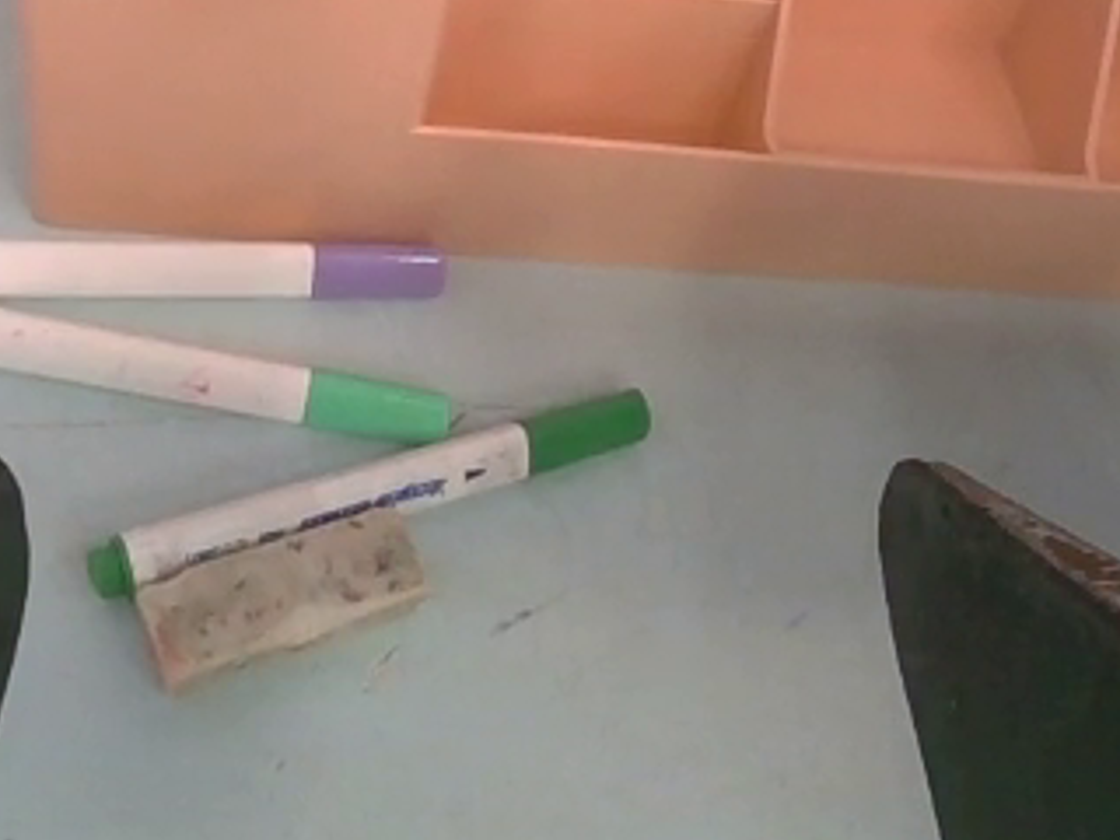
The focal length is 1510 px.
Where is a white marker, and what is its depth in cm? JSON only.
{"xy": [558, 439], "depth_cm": 32.2}
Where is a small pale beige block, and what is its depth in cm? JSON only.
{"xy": [260, 600], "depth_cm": 28.6}
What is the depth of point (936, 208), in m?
0.351
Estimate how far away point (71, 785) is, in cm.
27.1
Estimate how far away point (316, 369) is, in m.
0.321
